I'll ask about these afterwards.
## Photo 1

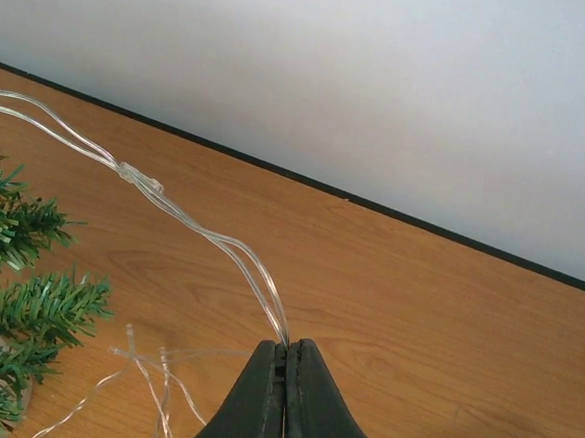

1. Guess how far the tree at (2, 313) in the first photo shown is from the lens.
203 mm.
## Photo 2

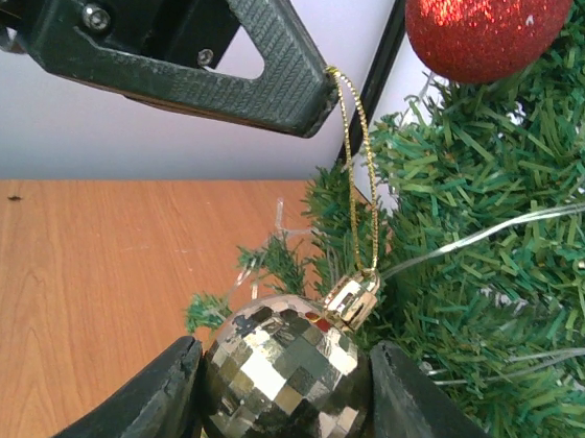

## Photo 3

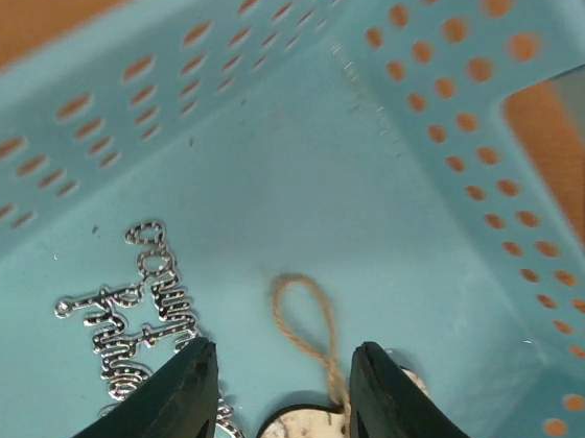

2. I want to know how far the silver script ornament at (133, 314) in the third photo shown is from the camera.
144 mm.
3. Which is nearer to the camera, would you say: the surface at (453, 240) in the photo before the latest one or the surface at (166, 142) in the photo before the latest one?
The surface at (453, 240) in the photo before the latest one.
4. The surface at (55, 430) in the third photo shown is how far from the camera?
135 mm.
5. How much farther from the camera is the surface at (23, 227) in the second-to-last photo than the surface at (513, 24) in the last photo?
410 mm.
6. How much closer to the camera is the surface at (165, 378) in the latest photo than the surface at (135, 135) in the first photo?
478 mm.
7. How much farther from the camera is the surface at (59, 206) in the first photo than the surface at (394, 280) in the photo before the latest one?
271 mm.
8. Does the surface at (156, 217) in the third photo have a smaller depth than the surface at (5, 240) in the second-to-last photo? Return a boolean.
True
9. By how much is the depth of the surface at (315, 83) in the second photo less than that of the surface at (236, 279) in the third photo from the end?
345 mm.
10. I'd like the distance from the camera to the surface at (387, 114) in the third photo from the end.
450 mm.
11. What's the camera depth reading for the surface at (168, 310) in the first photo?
407 mm.
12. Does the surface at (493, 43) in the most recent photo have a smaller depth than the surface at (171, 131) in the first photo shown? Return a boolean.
True
